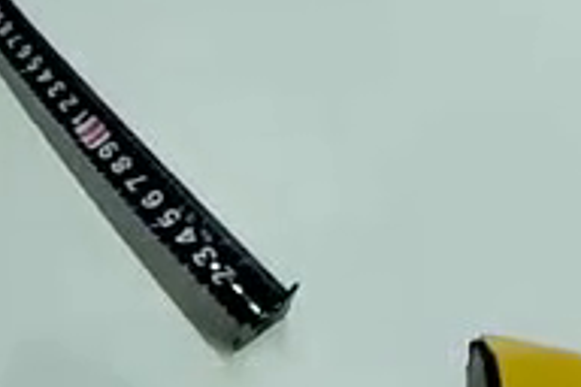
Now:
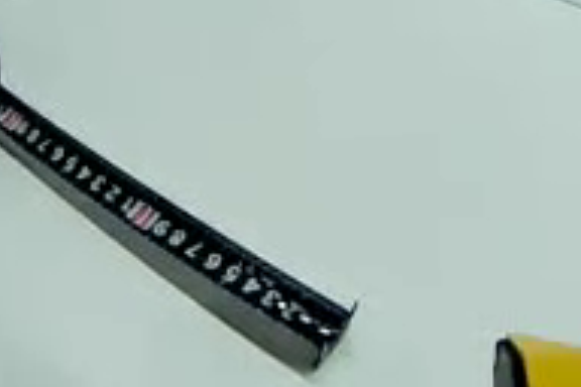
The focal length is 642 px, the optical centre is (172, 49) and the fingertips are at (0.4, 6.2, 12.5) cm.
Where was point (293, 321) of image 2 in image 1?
[221, 288]
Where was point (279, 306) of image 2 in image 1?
[211, 267]
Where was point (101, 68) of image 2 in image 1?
out of view
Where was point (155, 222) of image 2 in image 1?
[103, 142]
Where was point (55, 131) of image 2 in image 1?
[28, 27]
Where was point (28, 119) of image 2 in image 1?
[4, 11]
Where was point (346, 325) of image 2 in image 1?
[282, 306]
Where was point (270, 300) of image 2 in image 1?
[203, 258]
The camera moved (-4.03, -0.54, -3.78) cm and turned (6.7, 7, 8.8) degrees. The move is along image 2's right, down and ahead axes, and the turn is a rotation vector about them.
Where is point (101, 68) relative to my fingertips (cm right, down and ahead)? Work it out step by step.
Same point in image 1: out of view, so can't triangulate
Estimated depth ~ 37.9 cm
Right of the camera = (x - centre x) * depth / focal length = (101 - 172) * 37.9 / 642 = -4.2 cm
Down from the camera = (y - centre y) * depth / focal length = (68 - 49) * 37.9 / 642 = 1.1 cm
From the fingertips = (right, down, depth) - fingertips = (-4.2, 1.1, 37.9) - (0.4, 6.2, 12.5) = (-4.6, -5.1, 25.4) cm
Between the fingers? no
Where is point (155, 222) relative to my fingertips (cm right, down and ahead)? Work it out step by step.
Same point in image 1: (103, 142)
Lens distortion: small
Without the rotation = (103, 142) rotated by (-6.7, -7, -8.8) degrees = (41, 239)
Disparity in x = 41 - 155 = -114 px
Pixels from centre = 41 - 172 = -131 px
Depth = (focal length * move right - pixels from centre * move ahead) / disparity = (642 * (-4.03) - (-131) * (-3.78)) / (-114) = (-2587.26 - 495.18) / (-114) = -3082.44 / (-114) = 27.0 cm
Right of the camera ~ -0.7 cm
Down from the camera ~ 7.5 cm
From the fingertips = (right, down, depth) - fingertips = (-0.7, 7.5, 27.0) - (0.4, 6.2, 12.5) = (-1.1, 1.3, 14.5) cm
Between the fingers? no
